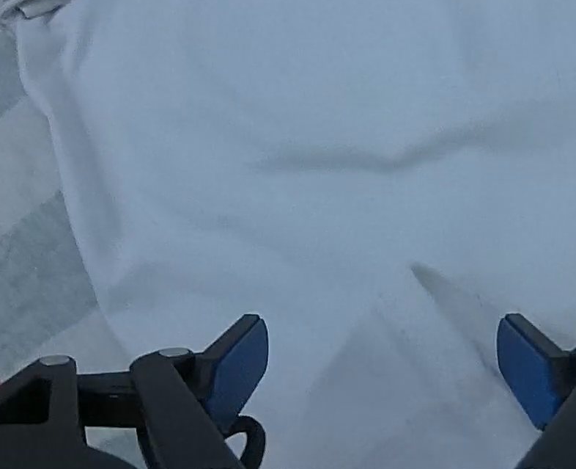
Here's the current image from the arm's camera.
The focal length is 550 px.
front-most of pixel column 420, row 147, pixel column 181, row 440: Pixel column 181, row 440
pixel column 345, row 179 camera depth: 22.1 cm
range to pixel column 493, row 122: 20.8 cm
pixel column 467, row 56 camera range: 21.3 cm
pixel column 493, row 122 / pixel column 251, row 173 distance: 10.3 cm
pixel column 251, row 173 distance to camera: 23.2 cm
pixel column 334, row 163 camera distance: 22.2 cm
